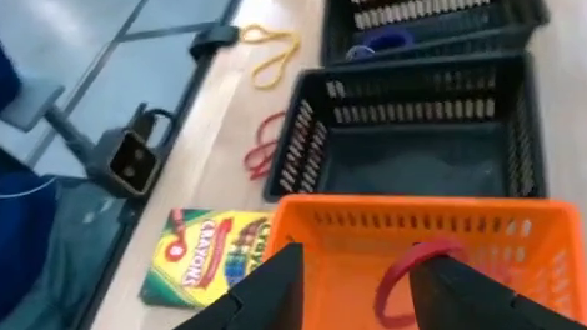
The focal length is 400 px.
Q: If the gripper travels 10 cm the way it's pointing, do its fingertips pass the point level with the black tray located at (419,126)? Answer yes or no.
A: no
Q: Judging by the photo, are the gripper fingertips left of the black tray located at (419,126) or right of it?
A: left
